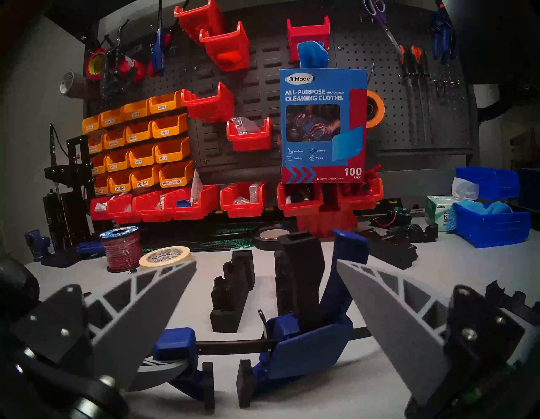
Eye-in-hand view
Give the pixel coordinates of a blue clamp. Don't guess: give not visible if it isn't shown.
(306,351)

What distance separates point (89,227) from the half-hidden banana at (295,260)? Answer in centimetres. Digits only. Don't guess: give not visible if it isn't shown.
not visible

